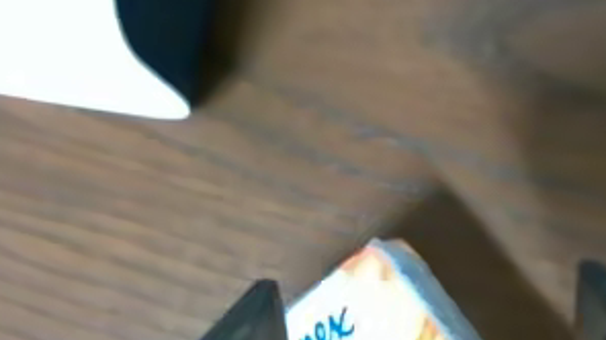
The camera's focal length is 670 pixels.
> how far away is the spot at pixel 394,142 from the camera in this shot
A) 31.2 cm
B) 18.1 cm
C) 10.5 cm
B
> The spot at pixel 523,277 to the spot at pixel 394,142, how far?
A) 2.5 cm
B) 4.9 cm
B
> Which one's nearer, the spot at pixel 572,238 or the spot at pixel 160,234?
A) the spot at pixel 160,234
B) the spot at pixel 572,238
B
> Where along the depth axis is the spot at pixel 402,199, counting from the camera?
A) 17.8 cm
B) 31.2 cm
A
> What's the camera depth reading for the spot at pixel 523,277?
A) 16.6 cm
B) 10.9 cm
A
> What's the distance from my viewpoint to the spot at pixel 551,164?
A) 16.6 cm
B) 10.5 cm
A
